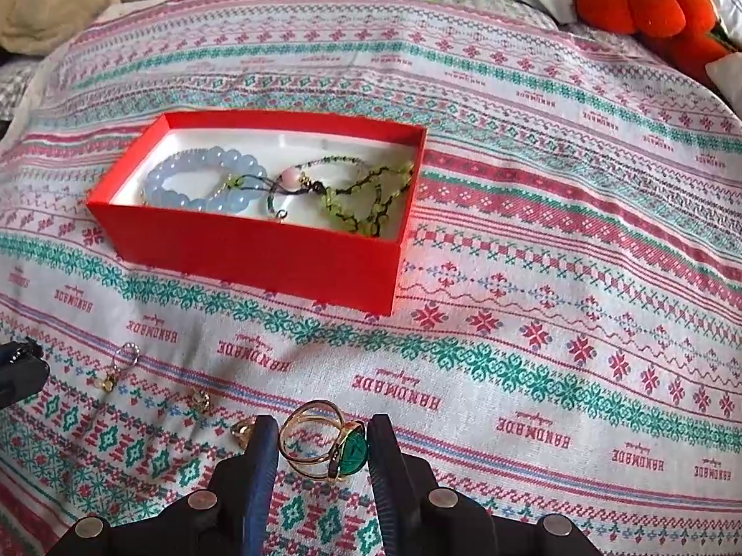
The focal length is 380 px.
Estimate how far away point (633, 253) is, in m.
0.20
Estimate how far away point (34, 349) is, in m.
0.17
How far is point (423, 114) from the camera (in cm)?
25.5
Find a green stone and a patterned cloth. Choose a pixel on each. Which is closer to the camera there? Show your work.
Green stone: pixel (355, 447), depth ≈ 12.8 cm
Patterned cloth: pixel (594, 345), depth ≈ 16.7 cm
Compare the depths: 12.8 < 16.7
Closer: green stone
